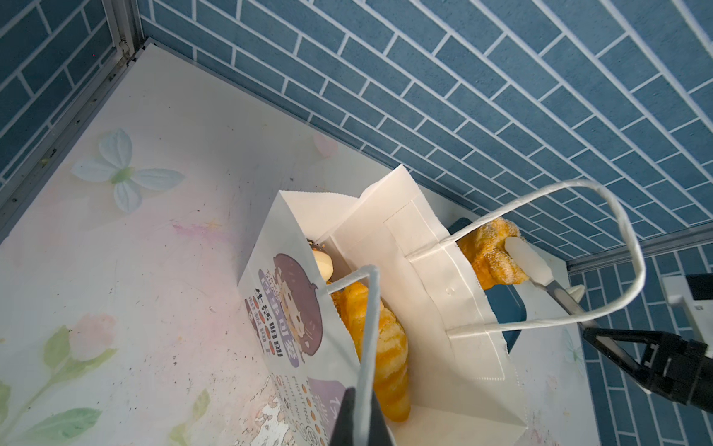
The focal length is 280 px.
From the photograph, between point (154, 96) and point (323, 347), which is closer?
point (323, 347)

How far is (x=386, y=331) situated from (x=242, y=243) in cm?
26.9

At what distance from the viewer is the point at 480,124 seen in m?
0.543

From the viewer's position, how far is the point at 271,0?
0.436 m

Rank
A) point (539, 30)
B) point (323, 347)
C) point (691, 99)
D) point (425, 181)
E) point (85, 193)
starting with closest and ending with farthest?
point (323, 347)
point (85, 193)
point (539, 30)
point (691, 99)
point (425, 181)

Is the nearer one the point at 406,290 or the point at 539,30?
the point at 406,290

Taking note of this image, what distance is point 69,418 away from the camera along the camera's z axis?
0.914ft

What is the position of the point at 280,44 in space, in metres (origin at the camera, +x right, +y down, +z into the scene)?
(-0.129, -0.280, 0.488)

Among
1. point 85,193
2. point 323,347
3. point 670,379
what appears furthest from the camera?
point 85,193

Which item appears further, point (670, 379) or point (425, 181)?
point (425, 181)

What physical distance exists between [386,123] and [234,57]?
30.2 centimetres

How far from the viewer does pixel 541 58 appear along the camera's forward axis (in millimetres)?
435

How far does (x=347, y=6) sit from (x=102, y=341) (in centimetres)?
51.5

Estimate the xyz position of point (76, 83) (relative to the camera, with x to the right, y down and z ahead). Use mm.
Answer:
(-406, -189, 419)

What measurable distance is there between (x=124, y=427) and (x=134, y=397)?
0.027 meters

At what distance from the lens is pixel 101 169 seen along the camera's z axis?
380 mm

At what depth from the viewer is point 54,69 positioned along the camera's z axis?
0.386 m

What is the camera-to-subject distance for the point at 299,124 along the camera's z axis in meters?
0.568

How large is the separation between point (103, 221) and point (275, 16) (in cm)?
36.9

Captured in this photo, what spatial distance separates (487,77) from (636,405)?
798mm

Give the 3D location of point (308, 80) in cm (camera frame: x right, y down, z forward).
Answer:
(-8.9, -24.5, 53.1)

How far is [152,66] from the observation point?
0.473 meters

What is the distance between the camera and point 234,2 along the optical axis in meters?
0.446
